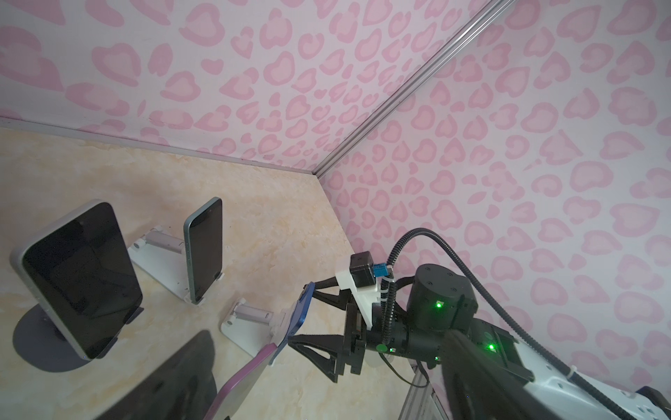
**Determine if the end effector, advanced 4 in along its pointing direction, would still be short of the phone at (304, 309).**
Yes

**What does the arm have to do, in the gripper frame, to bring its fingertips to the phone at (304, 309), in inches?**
left by 1.2, down by 6.6 and forward by 6.5

